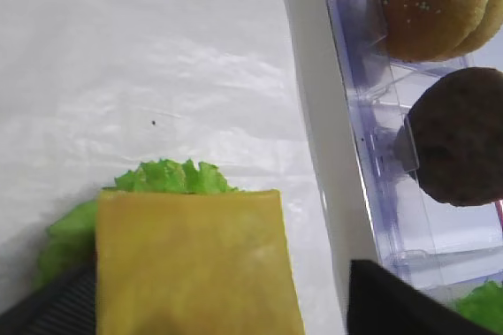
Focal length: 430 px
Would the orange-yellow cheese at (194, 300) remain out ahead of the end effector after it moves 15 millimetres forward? Yes.
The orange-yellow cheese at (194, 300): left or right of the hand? Left.
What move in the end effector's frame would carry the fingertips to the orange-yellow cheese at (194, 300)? Left by 10 millimetres, down by 21 millimetres, forward by 26 millimetres.
